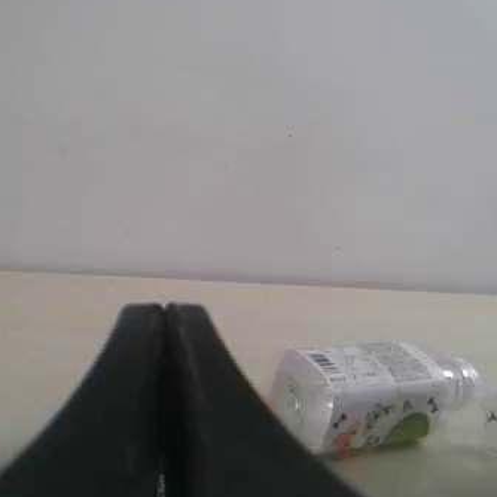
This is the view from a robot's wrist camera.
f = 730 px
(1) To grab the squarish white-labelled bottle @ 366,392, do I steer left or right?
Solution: right
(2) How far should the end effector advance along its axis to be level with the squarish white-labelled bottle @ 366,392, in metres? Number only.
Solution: 0.320
